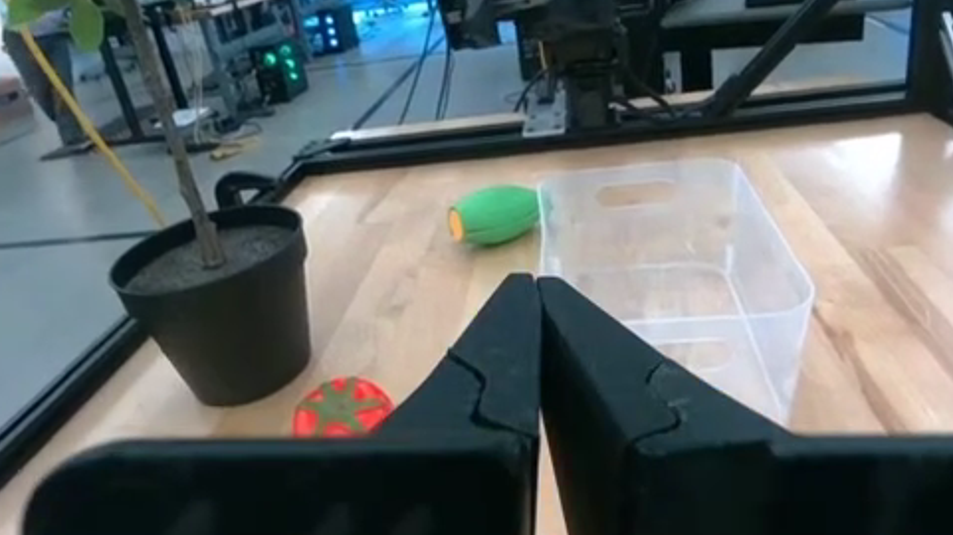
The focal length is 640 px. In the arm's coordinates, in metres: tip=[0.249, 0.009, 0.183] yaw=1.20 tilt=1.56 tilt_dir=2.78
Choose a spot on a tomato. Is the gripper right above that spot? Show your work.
Tomato: at (347, 407)
Spot straight below the gripper: below the image
Error right in the image ≈ -0.104 m
Error up in the image ≈ 0.174 m
Image right, in the arm's axes = (cos(yaw), sin(yaw)) = (cos(1.20), sin(1.20)) = (0.362, 0.932)
Image up, in the arm's axes = (-sin(yaw), cos(yaw)) = (-0.932, 0.362)
Move = error right × image right + error up × image up = -0.104 × (0.362, 0.932) + 0.174 × (-0.932, 0.362) = (-0.200, -0.034) m
Target = tip + move = (0.249, 0.009) + (-0.200, -0.034) = (0.049, -0.025) m
Length of the move = √((-0.200)² + (-0.034)²) = 0.203 m
Lined up (within 0.02 m)? 0.203 ≥ 0.02, so no
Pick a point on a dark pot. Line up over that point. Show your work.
Dark pot: at (228, 327)
Spot straight below the gripper: below the image
Error right in the image ≈ -0.183 m
Error up in the image ≈ 0.231 m
Image right, in the arm's axes = (cos(yaw), sin(yaw)) = (cos(1.20), sin(1.20)) = (0.362, 0.932)
Image up, in the arm's axes = (-sin(yaw), cos(yaw)) = (-0.932, 0.362)
Move = error right × image right + error up × image up = -0.183 × (0.362, 0.932) + 0.231 × (-0.932, 0.362) = (-0.282, -0.087) m
Target = tip + move = (0.249, 0.009) + (-0.282, -0.087) = (-0.033, -0.078) m
Length of the move = √((-0.282)² + (-0.087)²) = 0.295 m
Lined up to begin with (within 0.02 m)? 0.295 ≥ 0.02, so no
